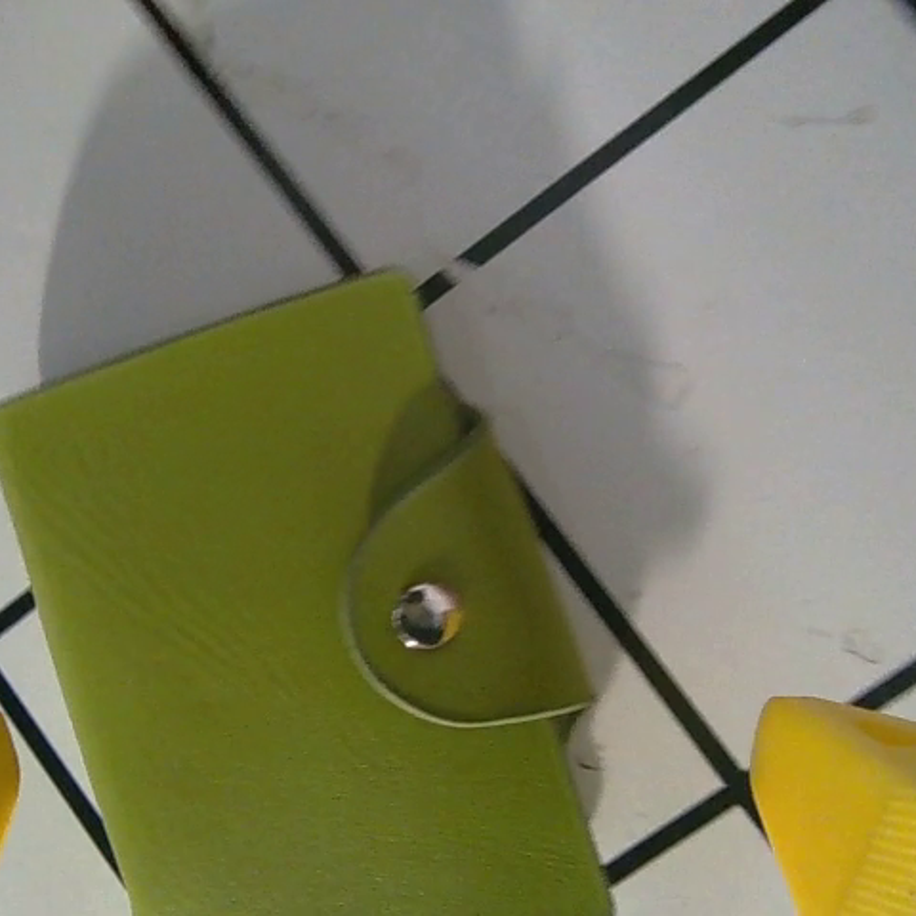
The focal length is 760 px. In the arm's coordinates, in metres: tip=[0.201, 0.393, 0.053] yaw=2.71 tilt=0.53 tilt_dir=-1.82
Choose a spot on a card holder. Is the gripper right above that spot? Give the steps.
Card holder: at (321, 676)
Where the gripper would land: (391, 703)
Offset right in the picture ≈ -0.011 m
Offset up in the picture ≈ 0.004 m
Picture right, in the arm's axes = (cos(yaw), sin(yaw)) = (cos(2.71), sin(2.71)) = (-0.908, 0.418)
Picture up, in the arm's axes = (-sin(yaw), cos(yaw)) = (-0.418, -0.908)
Move = offset right × picture right + offset up × picture up = -0.011 × (-0.908, 0.418) + 0.004 × (-0.418, -0.908) = (0.008, -0.008) m
Goal = tip + move = (0.201, 0.393) + (0.008, -0.008) = (0.209, 0.385) m
Length of the move = √(0.008² + (-0.008)²) = 0.011 m
Lined up (within 0.02 m)? 0.011 < 0.02, so yes
